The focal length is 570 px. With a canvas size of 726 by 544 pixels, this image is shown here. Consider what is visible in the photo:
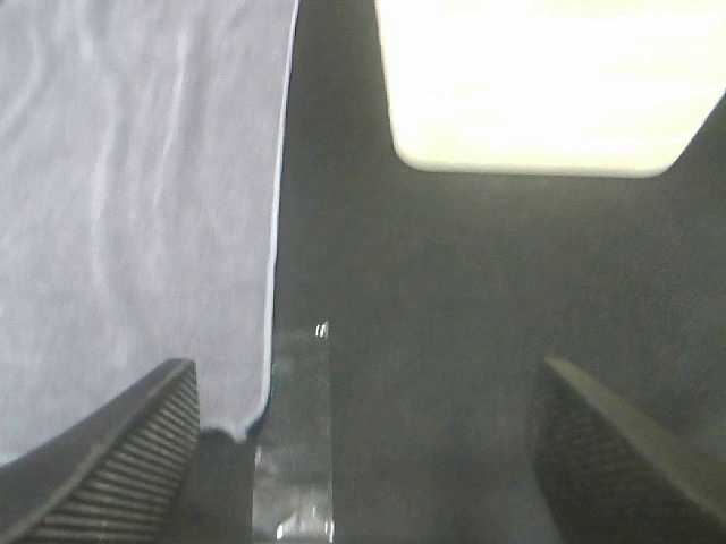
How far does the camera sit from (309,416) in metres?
0.33

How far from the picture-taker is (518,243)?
0.38m

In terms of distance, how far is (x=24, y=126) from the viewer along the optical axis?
0.46 meters

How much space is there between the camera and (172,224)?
402mm

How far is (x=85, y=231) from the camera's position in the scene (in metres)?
0.40

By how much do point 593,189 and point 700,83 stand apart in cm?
9.3

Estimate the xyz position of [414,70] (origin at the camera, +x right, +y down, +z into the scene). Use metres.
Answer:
(0.030, -0.108, 0.337)

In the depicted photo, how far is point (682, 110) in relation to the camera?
350 mm

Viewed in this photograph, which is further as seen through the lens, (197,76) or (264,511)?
(197,76)

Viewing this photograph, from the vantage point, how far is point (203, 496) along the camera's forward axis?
312 millimetres

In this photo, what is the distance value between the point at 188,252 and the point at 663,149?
328 millimetres

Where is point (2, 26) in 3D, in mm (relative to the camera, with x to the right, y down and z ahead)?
(-327, -205, 518)

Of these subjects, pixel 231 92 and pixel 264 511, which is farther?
pixel 231 92

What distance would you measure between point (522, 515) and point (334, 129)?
29.1cm

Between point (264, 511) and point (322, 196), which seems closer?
point (264, 511)

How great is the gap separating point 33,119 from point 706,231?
505 mm

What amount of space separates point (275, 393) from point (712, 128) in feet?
1.19

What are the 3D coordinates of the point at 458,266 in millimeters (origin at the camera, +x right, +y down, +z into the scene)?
(63, 9, 374)

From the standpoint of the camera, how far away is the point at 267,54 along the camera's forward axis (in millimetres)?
483

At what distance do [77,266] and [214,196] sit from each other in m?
0.10

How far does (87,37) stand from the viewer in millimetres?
504
